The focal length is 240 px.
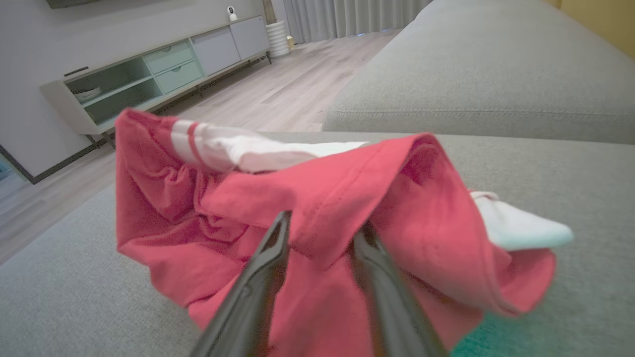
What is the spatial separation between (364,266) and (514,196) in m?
0.153

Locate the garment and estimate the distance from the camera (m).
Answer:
(198, 217), 0.163 m

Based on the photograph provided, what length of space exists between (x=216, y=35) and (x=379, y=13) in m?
2.025

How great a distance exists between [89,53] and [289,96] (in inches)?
59.43

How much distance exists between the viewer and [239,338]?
2.42 inches

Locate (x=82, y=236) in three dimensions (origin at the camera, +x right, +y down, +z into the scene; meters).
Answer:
(-0.269, 0.043, 0.270)

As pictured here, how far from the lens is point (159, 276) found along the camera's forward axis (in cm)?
13.7

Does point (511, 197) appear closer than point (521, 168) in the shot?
Yes

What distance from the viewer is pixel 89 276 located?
8.35 inches

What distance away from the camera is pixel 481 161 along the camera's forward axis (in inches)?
8.40

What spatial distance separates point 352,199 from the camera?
94mm

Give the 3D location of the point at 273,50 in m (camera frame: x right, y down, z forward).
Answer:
(-0.543, -1.819, 2.960)

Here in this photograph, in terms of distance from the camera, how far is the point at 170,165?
16.0 cm

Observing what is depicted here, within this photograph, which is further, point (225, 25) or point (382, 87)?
point (225, 25)

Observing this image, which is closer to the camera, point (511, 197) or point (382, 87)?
point (511, 197)

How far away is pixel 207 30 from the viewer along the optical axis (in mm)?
2075

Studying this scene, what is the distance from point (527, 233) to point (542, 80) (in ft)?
1.315

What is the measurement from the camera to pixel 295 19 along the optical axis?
3.430m
